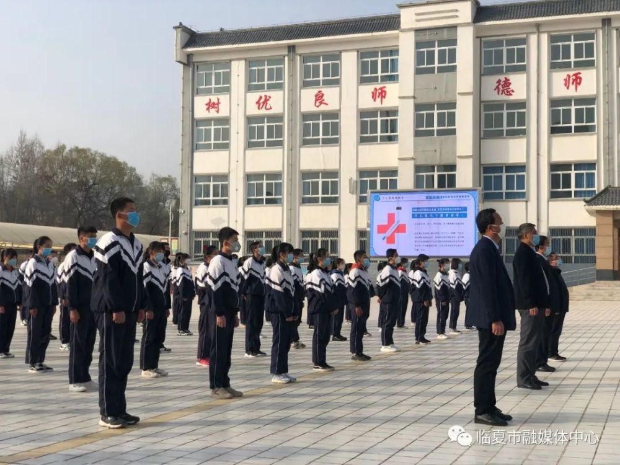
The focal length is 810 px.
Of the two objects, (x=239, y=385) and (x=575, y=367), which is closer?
(x=239, y=385)

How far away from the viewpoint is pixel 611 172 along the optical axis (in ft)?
119

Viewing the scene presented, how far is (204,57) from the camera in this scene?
42594 mm

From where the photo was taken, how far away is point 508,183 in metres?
37.8

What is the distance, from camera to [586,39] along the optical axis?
36.6 m

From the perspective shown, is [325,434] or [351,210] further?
[351,210]

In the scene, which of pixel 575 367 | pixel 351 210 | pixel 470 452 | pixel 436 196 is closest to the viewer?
pixel 470 452

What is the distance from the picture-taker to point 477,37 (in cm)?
3781

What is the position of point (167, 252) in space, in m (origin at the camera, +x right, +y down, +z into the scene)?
(-2.35, 0.33, 13.38)

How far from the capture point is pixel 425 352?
1356 centimetres

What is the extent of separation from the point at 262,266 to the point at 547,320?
539cm

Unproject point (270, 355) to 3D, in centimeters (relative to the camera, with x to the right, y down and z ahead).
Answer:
(-64, 198, 1303)

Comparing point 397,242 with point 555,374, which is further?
point 397,242

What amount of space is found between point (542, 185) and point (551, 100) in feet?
12.9

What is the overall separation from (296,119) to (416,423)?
34.6m

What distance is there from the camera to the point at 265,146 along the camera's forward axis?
136ft

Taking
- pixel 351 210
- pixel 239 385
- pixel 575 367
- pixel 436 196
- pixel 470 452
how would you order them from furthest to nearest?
pixel 351 210
pixel 436 196
pixel 575 367
pixel 239 385
pixel 470 452

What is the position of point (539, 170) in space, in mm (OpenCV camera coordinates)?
(10569, -2838, 37219)

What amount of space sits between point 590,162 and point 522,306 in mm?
29879

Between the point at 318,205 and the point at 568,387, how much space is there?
3156 centimetres

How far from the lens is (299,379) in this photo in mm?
9953

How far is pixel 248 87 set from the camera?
41.8 metres

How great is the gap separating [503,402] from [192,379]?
152 inches
